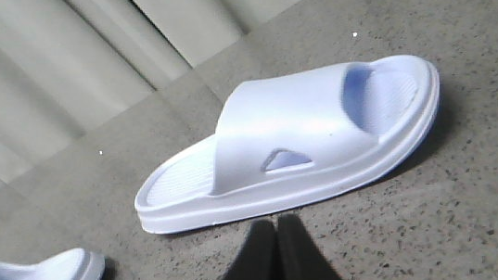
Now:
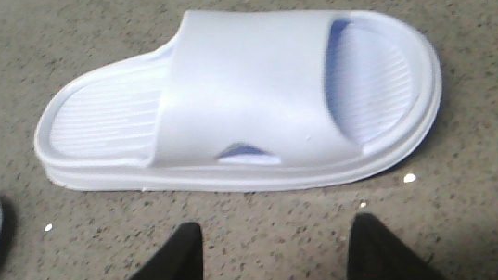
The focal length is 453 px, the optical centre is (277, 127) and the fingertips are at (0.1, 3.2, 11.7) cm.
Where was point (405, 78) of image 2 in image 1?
[411, 86]
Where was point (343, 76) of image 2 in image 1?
[367, 106]
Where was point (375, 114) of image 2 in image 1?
[392, 120]
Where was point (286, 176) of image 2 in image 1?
[322, 181]
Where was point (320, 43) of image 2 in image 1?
[339, 77]
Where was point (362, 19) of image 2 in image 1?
[378, 65]
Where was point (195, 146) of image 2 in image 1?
[245, 159]
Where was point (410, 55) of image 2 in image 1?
[414, 71]
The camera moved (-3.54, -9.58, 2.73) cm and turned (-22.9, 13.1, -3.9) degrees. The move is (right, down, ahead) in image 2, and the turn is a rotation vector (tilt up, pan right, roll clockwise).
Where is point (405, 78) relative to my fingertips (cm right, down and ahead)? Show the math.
Match in image 1: (411, 86)
Lens distortion: small
Without the rotation = (411, 86) rotated by (22.9, -13.1, 3.9) degrees = (321, -102)
Shift in y = -102 - 78 = -180 px
Pixels from centre = -102 - 127 = -229 px
Depth = (focal length · move down - pixels from centre · move ahead) / shift = (453 · (-9.58) - (-229) · 2.73) / (-180) = (-4339.74 - (-625.17)) / (-180) = -3714.57 / (-180) = 20.6 cm
Right of the camera = (x - centre x) · depth / focal length = (405 - 277) · 20.6 / 453 = 5.8 cm
Down from the camera = (y - centre y) · depth / focal length = (78 - 127) · 20.6 / 453 = -2.2 cm
Offset = (right, down, depth) - fingertips = (5.8, -2.2, 20.6) - (0.1, 3.2, 11.7) = (5.7, -5.4, 8.9) cm
Would closing now pinch that exact spot? no
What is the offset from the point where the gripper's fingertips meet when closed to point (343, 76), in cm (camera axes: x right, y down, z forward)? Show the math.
Match in image 1: (367, 106)
Lens distortion: small
Without the rotation = (367, 106) rotated by (22.9, -13.1, 3.9) degrees = (273, -84)
Shift in y = -84 - 76 = -160 px
Pixels from centre = -84 - 127 = -211 px
Depth = (focal length · move down - pixels from centre · move ahead) / shift = (453 · (-9.58) - (-211) · 2.73) / (-160) = (-4339.74 - (-576.03)) / (-160) = -3763.71 / (-160) = 23.5 cm
Right of the camera = (x - centre x) · depth / focal length = (343 - 277) · 23.5 / 453 = 3.4 cm
Down from the camera = (y - centre y) · depth / focal length = (76 - 127) · 23.5 / 453 = -2.6 cm
Offset = (right, down, depth) - fingertips = (3.4, -2.6, 23.5) - (0.1, 3.2, 11.7) = (3.3, -5.8, 11.8) cm
Would closing now pinch that exact spot? no
